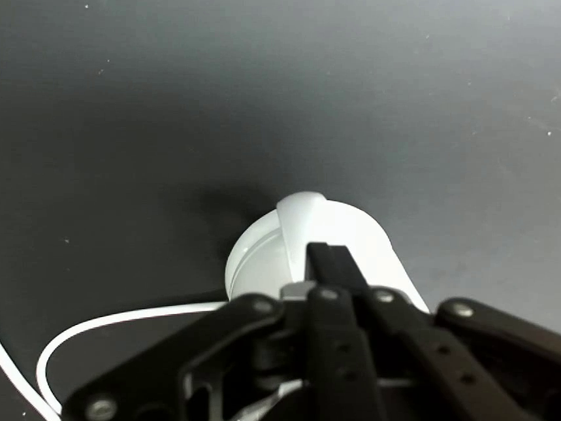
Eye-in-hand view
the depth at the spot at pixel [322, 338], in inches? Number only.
4.0
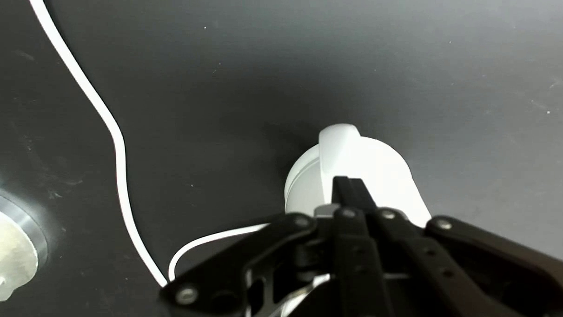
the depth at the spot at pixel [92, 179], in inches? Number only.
15.2
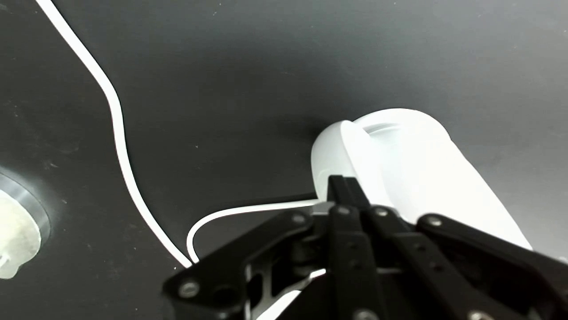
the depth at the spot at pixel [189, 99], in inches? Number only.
12.3
